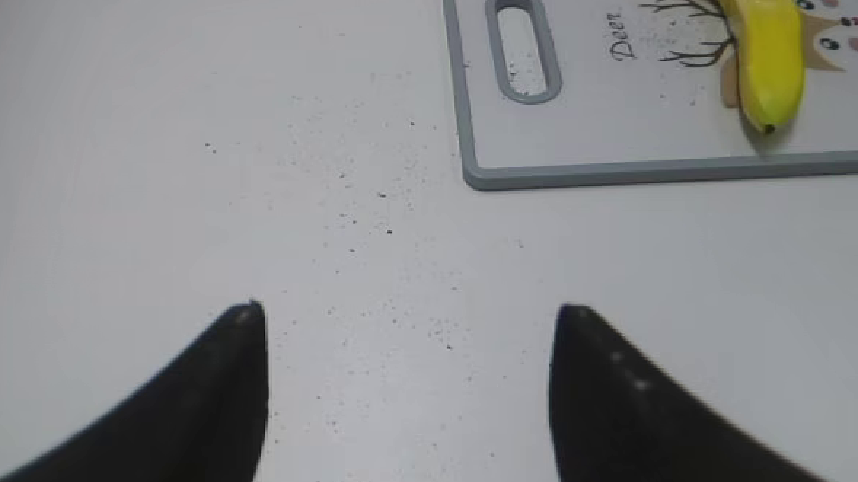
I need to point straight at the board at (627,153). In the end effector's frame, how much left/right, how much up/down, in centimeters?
12.8 right and 6.3 down

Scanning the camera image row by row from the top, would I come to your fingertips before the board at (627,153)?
no

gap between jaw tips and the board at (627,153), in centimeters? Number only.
32.0

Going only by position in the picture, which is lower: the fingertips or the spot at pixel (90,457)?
the spot at pixel (90,457)

